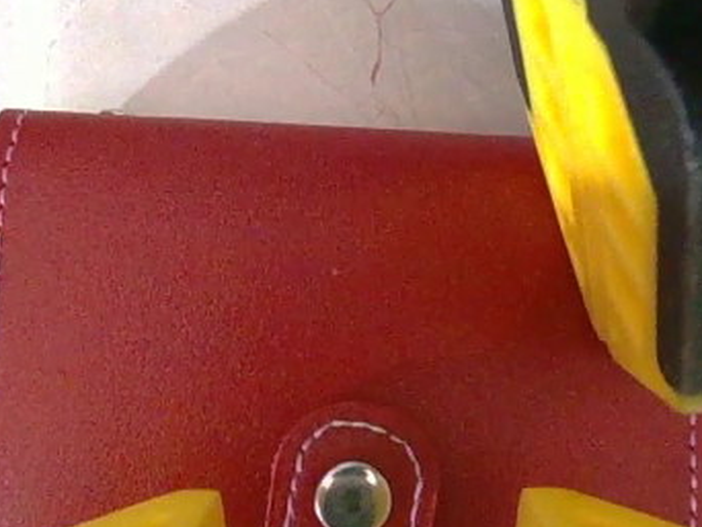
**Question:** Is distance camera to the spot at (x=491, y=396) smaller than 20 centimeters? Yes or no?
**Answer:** yes

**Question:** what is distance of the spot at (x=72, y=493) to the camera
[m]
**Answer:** 0.11 meters.

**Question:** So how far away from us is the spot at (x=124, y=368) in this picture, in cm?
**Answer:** Around 11 centimeters.

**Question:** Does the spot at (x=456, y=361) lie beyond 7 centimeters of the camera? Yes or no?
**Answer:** yes

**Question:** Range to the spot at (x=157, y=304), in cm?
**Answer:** Approximately 11 centimeters.

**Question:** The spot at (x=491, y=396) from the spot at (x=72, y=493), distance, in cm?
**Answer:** roughly 6 centimeters

